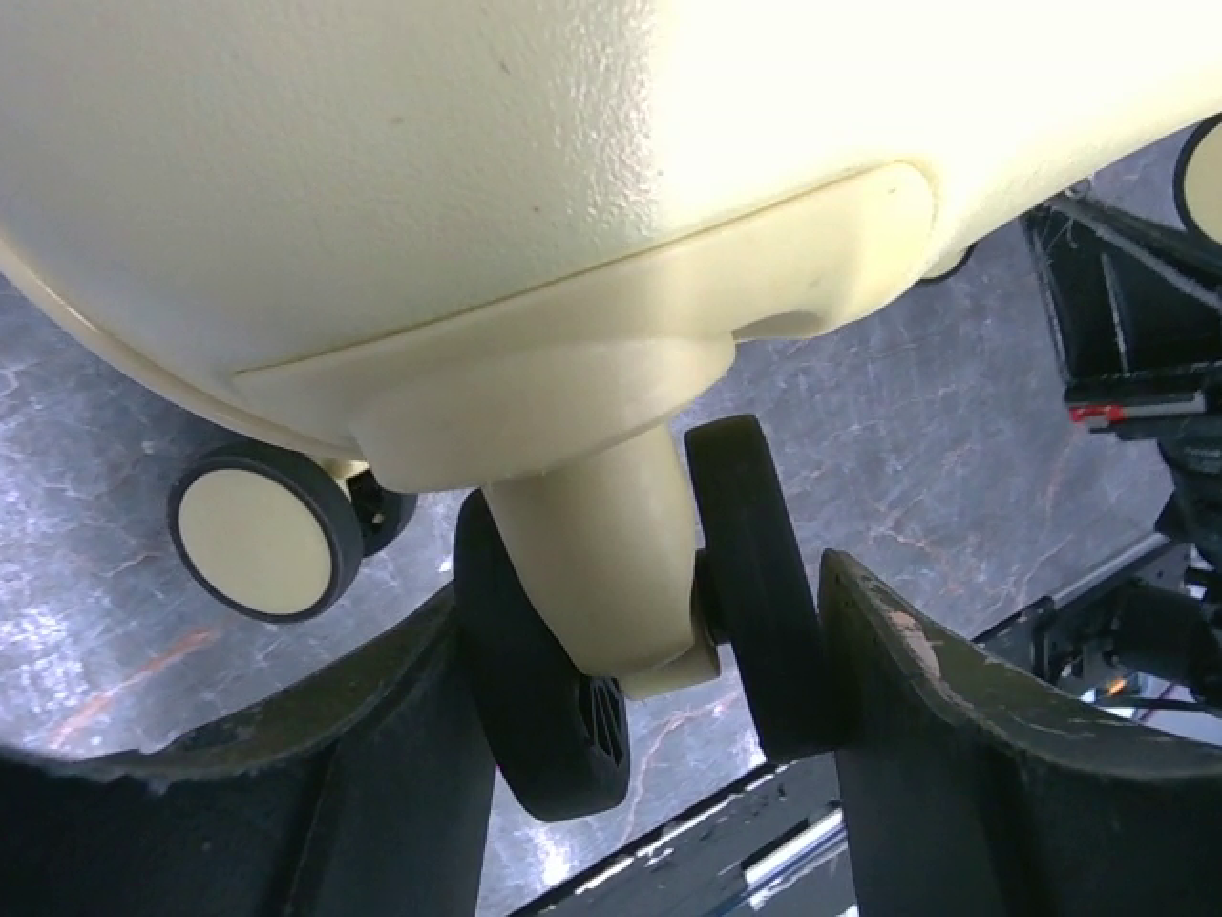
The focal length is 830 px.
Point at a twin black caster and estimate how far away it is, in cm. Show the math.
Location: (279, 526)
Edges: (169, 505), (362, 559)
Apparent size = √((362 − 169)² + (559 − 505)²) = 200 px
Actual size ≈ 5.6 cm
Depth = focal length × actual size ÷ apparent size = 830 × 5.6 ÷ 200 = 23.2 cm
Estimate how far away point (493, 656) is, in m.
0.109
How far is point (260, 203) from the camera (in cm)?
7.2
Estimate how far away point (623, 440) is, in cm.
9.5
